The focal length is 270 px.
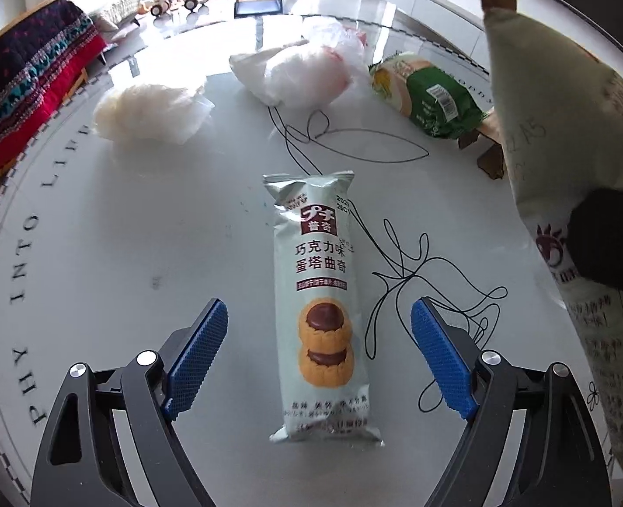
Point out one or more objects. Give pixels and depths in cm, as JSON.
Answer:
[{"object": "silver cookie packet", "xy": [321, 305], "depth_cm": 9.9}, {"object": "green snack bag", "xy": [433, 99], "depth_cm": 15.8}, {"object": "round white table", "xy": [123, 239], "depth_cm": 13.4}]

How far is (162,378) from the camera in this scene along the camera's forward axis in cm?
6.6

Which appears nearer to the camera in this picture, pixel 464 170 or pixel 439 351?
pixel 439 351

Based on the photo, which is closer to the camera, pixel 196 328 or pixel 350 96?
pixel 196 328

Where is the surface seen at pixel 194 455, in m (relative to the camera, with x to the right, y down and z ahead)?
(-0.056, 0.096, 0.092)

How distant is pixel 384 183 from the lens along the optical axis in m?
0.165

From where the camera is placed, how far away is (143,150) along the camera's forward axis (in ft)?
0.538

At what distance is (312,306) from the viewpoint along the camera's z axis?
9.9 centimetres

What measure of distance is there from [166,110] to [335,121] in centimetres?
12.3

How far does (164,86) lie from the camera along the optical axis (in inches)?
5.24

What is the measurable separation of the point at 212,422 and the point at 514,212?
24.3 cm

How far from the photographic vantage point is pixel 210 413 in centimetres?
10.3

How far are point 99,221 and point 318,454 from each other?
0.185 meters

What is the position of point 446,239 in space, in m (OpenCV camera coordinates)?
(0.082, -0.008, 0.151)

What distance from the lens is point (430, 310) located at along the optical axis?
0.097 metres

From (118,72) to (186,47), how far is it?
9.7 centimetres

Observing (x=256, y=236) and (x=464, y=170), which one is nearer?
(x=256, y=236)

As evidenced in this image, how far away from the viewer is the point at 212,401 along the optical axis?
0.345ft
